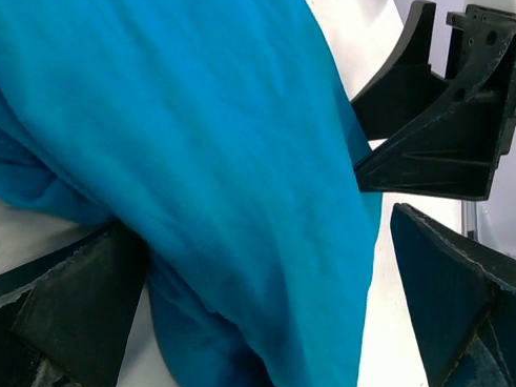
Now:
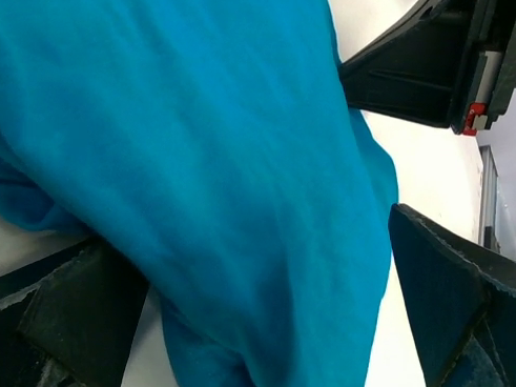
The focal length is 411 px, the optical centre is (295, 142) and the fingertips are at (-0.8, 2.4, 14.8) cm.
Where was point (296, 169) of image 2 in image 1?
[276, 155]
